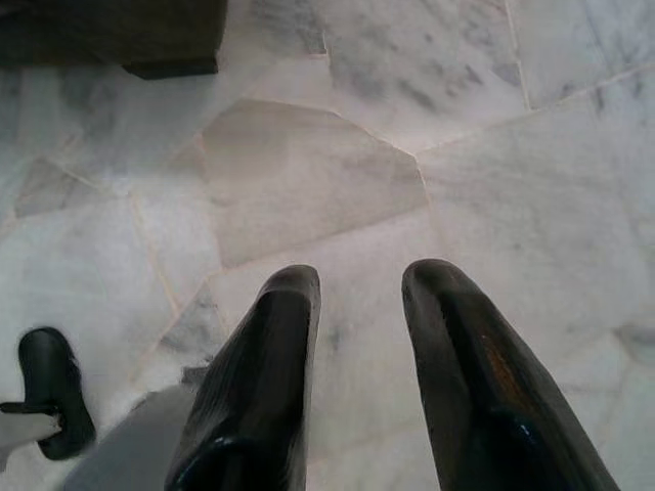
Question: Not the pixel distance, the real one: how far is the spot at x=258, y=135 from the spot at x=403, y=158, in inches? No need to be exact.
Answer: 9

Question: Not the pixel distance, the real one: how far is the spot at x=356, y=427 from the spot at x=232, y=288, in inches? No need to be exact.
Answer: 11

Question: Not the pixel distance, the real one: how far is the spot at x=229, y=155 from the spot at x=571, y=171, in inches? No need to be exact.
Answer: 23

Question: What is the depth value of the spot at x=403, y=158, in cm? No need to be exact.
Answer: 68

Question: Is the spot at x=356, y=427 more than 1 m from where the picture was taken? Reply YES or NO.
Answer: NO

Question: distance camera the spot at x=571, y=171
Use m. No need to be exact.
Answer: 0.71

